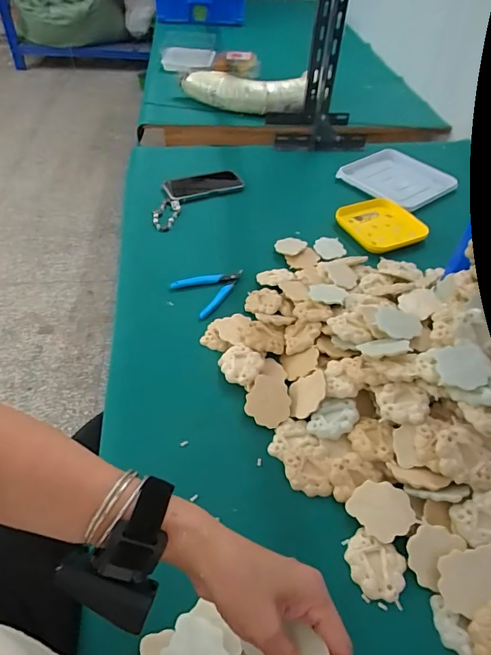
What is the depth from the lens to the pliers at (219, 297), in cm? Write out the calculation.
Opposite edges: (169, 286), (234, 286)
Actual span across the view: about 11.0 cm
Span in the image = 234 - 169 = 65 px
Focal length: about 430 px
Depth = focal length * actual span / span in the image = 430 * 11.0 / 65 = 72.8 cm
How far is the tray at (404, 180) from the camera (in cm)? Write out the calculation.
Opposite edges: (336, 174), (457, 185)
Actual span across the view: about 28.7 cm
Span in the image = sqrt((457 - 336)^2 + (185 - 174)^2) = 121 px
Depth = focal length * actual span / span in the image = 430 * 28.7 / 121 = 102.0 cm
